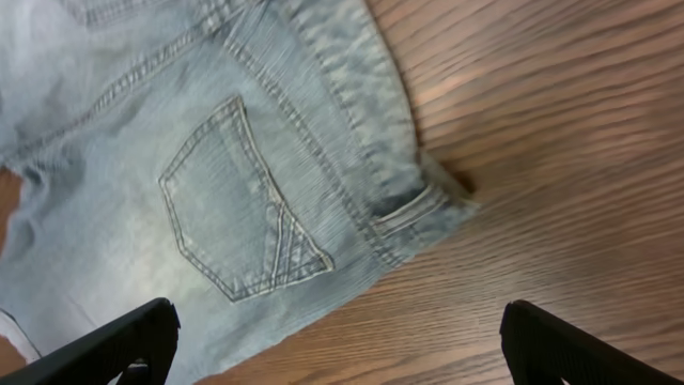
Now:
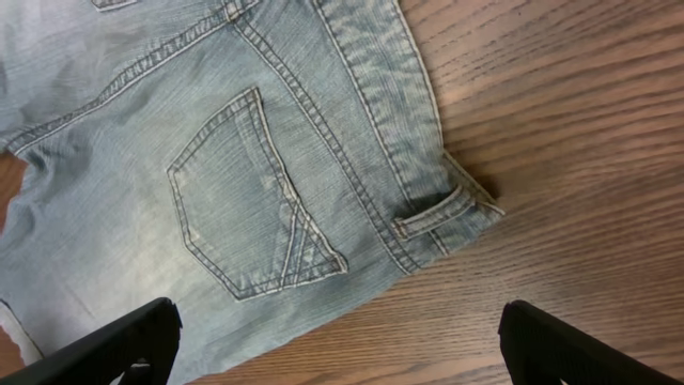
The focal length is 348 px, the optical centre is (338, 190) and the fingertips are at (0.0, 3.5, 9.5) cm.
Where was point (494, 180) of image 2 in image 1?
[470, 175]
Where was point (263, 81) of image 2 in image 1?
[245, 90]
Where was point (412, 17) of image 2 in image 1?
[383, 22]
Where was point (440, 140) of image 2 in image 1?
[413, 139]
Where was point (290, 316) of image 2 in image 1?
[282, 315]
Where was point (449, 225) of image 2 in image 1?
[426, 221]
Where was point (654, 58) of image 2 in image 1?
[612, 52]
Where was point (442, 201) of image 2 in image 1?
[416, 198]
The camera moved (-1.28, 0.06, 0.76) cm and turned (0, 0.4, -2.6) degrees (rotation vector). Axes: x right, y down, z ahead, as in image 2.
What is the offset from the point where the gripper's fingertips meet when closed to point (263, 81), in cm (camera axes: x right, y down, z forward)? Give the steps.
Match in image 1: (245, 90)
Lens distortion: small
With the camera's turn undone = (245, 90) rotated by (0, -0.4, 2.6) degrees = (247, 86)
Disparity in x = 247 - 263 = -16 px
Pixels from centre = 247 - 338 = -91 px
Depth = (focal length × move right - pixels from centre × move ahead) / disparity = (348 × (-1.28) - (-91) × 0.76) / (-16) = (-445.44 - (-69.16)) / (-16) = -376.28 / (-16) = 23.5 cm
Right of the camera = (x - centre x) × depth / focal length = (263 - 338) × 23.5 / 348 = -5.1 cm
Down from the camera = (y - centre y) × depth / focal length = (81 - 190) × 23.5 / 348 = -7.4 cm
From the fingertips = (right, down, depth) - fingertips = (-5.1, -7.4, 23.5) - (0.0, 3.5, 9.5) = (-5.1, -10.9, 14.0) cm
Would closing now pinch that exact spot? no
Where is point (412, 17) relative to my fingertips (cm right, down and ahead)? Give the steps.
Match in image 1: (383, 22)
Lens distortion: small
With the camera's turn undone = (383, 22) rotated by (0, -0.4, 2.6) degrees = (388, 24)
Disparity in x = 388 - 412 = -24 px
Pixels from centre = 388 - 338 = 50 px
Depth = (focal length × move right - pixels from centre × move ahead) / disparity = (348 × (-1.28) - 50 × 0.76) / (-24) = (-445.44 - 38) / (-24) = -483.44 / (-24) = 20.1 cm
Right of the camera = (x - centre x) × depth / focal length = (412 - 338) × 20.1 / 348 = 4.3 cm
Down from the camera = (y - centre y) × depth / focal length = (17 - 190) × 20.1 / 348 = -10.0 cm
From the fingertips = (right, down, depth) - fingertips = (4.3, -10.0, 20.1) - (0.0, 3.5, 9.5) = (4.3, -13.5, 10.6) cm
Would closing now pinch that exact spot? no
